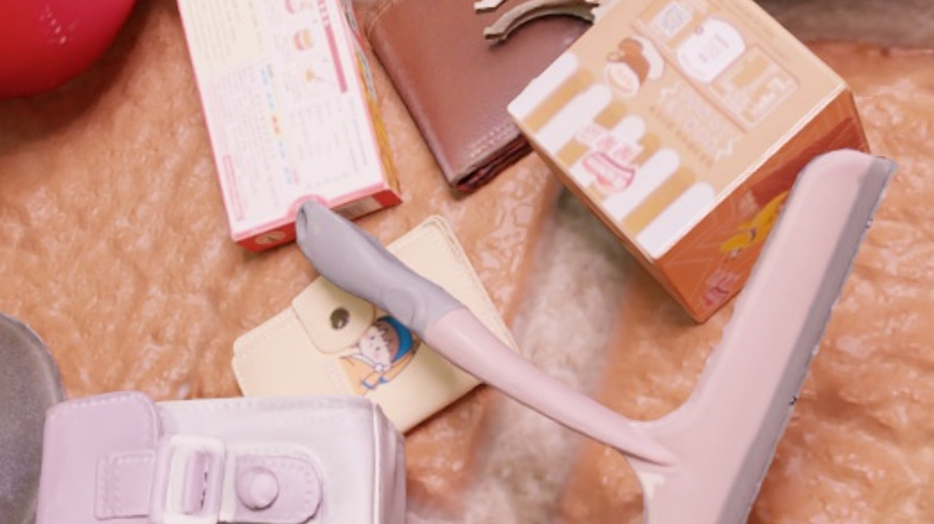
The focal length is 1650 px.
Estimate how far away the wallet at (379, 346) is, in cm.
70.9
